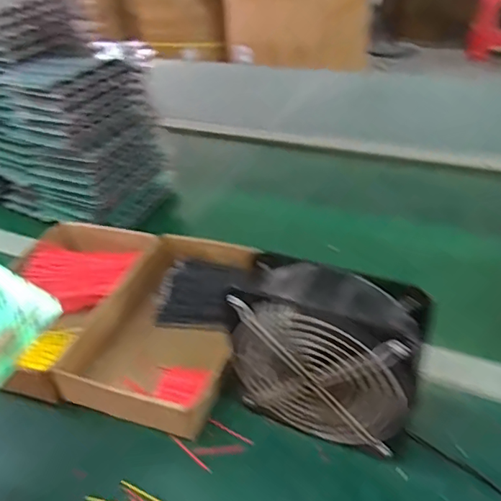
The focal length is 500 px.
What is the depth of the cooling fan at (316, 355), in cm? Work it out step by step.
Edge pixels: (228, 324), (418, 370)
Actual span ≈ 16.2 cm
Span in the image = √((418 - 228)² + (370 - 324)²) = 195 px
Distance = focal length × actual span / span in the image = 500 × 16.2 / 195 = 41.5 cm
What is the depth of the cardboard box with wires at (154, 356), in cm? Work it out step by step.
Edge pixels: (184, 236), (127, 420)
Actual span ≈ 20.1 cm
Span in the image = √((184 - 127)² + (420 - 236)²) = 193 px
Distance = focal length × actual span / span in the image = 500 × 20.1 / 193 = 52.1 cm
